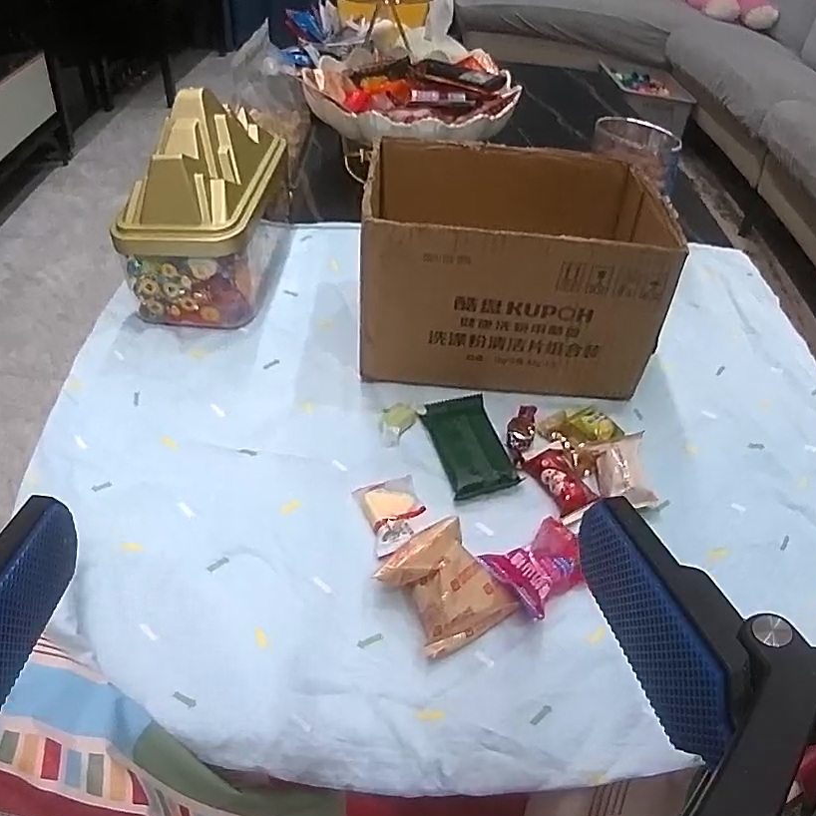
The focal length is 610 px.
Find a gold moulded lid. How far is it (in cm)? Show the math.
Location: (209, 173)
Edges: (148, 163), (254, 216)
Apparent size = √((254 - 148)² + (216 - 163)²) = 119 px
True size ≈ 10.1 cm
Depth = focal length · true size / apparent size = 610 · 10.1 / 119 = 51.8 cm
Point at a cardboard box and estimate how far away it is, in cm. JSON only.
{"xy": [509, 267], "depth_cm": 39.7}
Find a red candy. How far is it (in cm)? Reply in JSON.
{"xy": [536, 574], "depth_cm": 32.9}
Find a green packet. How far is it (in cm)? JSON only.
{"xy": [470, 448], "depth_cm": 42.8}
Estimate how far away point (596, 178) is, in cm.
48.8
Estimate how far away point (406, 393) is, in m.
0.48
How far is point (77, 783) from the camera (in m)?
0.22
